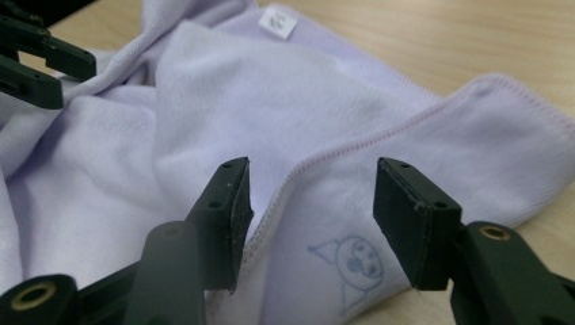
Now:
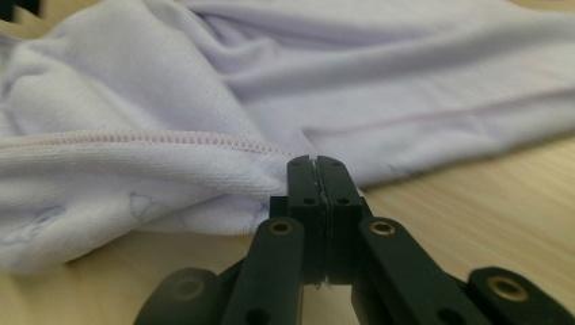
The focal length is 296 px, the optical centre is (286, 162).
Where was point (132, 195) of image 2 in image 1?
out of view
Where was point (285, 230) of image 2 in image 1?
on the gripper
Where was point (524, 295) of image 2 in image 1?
on the gripper
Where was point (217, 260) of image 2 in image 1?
out of view
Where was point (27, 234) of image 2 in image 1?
out of view
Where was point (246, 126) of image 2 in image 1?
hidden
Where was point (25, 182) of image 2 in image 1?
out of view
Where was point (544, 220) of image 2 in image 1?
out of view
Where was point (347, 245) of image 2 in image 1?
on the gripper
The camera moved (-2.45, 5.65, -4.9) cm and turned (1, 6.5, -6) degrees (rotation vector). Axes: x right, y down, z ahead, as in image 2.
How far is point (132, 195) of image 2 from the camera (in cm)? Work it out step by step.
Same point in image 1: out of view, so can't triangulate
Depth ≈ 14.0 cm
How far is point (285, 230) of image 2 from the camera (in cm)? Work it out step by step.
Same point in image 1: it moves with the camera, so can't triangulate
Depth ≈ 7.1 cm
